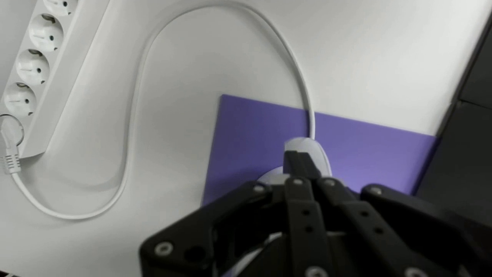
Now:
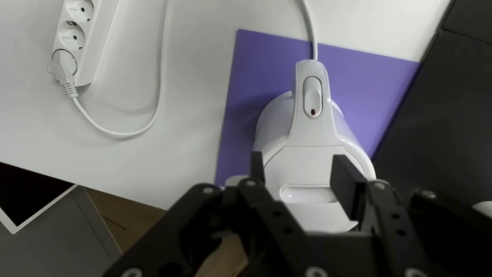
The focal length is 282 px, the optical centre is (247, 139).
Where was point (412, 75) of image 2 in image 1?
[429, 151]
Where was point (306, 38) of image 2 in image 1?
[301, 106]
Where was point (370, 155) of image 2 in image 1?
hidden
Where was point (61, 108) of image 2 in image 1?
[4, 182]
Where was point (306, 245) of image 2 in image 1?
on the gripper
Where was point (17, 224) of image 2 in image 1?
out of view
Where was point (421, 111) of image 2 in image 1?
[442, 194]
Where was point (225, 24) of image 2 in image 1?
[207, 88]
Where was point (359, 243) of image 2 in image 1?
on the gripper
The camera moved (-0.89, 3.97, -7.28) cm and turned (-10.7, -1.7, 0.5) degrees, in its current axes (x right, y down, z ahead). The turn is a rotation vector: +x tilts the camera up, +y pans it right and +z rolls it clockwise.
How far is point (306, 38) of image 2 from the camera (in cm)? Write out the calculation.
Match in image 1: (301, 106)
Lens distortion: small
Without the rotation = (301, 106) rotated by (10.7, 1.7, -0.5) degrees = (312, 50)
Disparity in y = 50 - 38 = 12 px
Pixels from centre = 50 - 139 = -89 px
Depth = (focal length × move down - pixels from centre × move ahead) / disparity = (282 × 3.97 - (-89) × (-7.28)) / 12 = (1119.54 - 647.92) / 12 = 471.62 / 12 = 39.3 cm
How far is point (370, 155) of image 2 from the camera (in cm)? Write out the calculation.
Match in image 1: hidden, so can't triangulate
Estimated depth ≈ 43.9 cm
